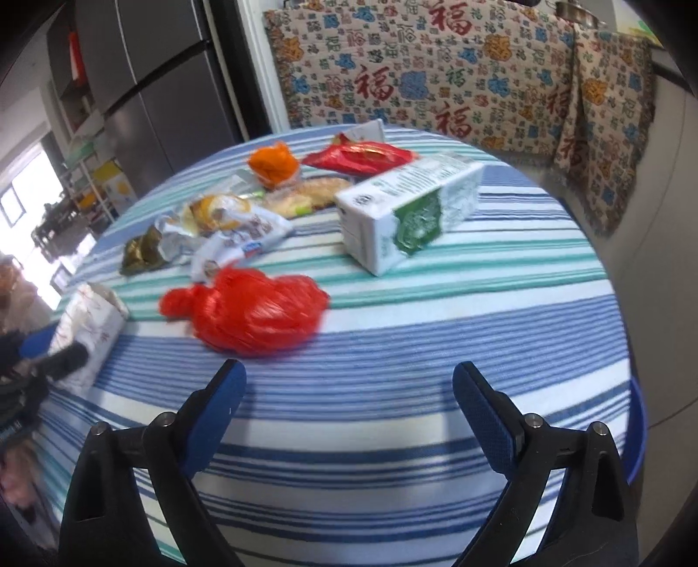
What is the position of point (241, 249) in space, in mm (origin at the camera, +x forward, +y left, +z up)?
(184, 76, 28)

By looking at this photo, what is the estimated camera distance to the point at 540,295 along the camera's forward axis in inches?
5.76

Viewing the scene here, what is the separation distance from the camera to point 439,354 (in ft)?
0.44

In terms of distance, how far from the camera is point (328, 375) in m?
0.14

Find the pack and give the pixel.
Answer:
(90, 319)

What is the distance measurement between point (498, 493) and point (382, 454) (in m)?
0.06

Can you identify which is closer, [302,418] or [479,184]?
[302,418]

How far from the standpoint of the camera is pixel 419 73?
0.59m

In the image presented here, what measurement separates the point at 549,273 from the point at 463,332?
9.1 centimetres

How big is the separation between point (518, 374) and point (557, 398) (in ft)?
0.10

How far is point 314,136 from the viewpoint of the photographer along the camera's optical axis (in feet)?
1.28

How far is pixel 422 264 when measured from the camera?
0.582 ft

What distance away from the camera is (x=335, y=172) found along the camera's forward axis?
240 millimetres

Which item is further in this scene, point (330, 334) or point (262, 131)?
point (262, 131)

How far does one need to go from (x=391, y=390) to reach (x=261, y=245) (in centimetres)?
13.4

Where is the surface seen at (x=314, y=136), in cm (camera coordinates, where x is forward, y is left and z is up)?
(39.1, 5.3, 25.0)

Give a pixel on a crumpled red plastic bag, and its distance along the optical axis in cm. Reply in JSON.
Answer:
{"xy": [249, 314], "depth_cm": 12.5}

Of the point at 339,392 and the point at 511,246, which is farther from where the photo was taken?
the point at 511,246

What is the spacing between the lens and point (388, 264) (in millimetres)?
172
